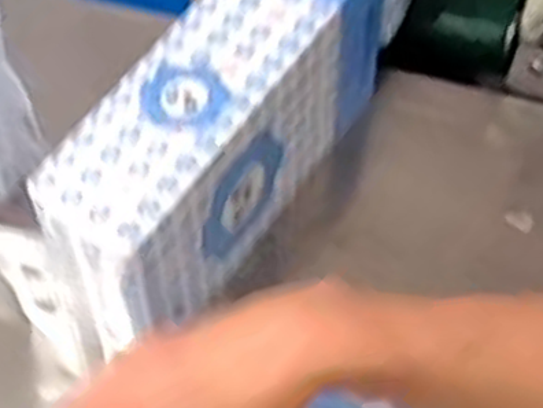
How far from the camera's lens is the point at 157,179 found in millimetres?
639

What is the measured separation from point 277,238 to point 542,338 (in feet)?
1.410

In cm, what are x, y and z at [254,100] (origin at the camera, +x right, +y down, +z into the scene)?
(-1.3, -6.9, 68.5)

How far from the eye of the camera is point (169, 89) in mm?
688

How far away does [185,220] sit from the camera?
0.662 meters

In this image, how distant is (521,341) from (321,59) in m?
0.400

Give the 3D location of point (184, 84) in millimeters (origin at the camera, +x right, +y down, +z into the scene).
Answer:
(-61, -81, 692)

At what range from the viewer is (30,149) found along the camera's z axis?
0.792 metres

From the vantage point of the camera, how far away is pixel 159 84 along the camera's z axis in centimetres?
69.3

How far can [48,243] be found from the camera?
2.133 ft

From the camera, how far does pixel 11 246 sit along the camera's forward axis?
2.126 feet

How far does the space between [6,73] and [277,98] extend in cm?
20.9

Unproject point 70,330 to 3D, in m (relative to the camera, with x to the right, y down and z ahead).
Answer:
(-0.151, 0.094, 0.729)

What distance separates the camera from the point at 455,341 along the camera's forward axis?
0.395 metres

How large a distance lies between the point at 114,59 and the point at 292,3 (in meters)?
0.369

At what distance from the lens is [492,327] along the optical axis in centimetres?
40.1

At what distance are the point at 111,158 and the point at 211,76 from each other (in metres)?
0.100
